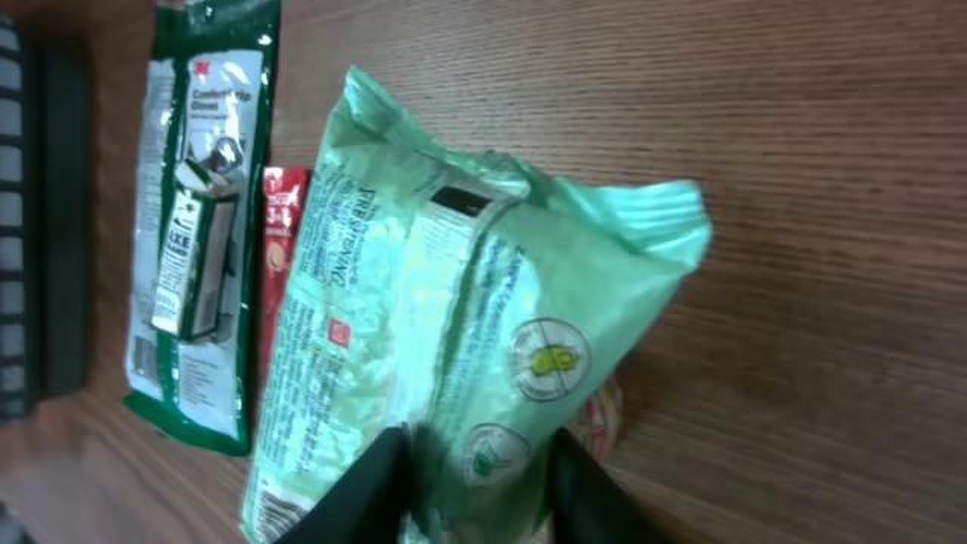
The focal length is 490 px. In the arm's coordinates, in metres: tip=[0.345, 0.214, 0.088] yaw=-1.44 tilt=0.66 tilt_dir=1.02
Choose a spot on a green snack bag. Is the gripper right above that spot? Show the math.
Green snack bag: pixel (452, 287)
Where the gripper would land: (477, 451)
Error right in the picture ≈ 0.002 m
Error up in the picture ≈ 0.032 m
Picture right, in the arm's axes = (cos(yaw), sin(yaw)) = (cos(-1.44), sin(-1.44)) = (0.130, -0.991)
Picture up, in the arm's axes = (-sin(yaw), cos(yaw)) = (0.991, 0.130)
Move = error right × picture right + error up × picture up = 0.002 × (0.130, -0.991) + 0.032 × (0.991, 0.130) = (0.032, 0.002) m
Goal = tip + move = (0.345, 0.214) + (0.032, 0.002) = (0.377, 0.216) m
Length of the move = √(0.032² + 0.002²) = 0.032 m
Lined up (within 0.02 m)? 0.032 ≥ 0.02, so no
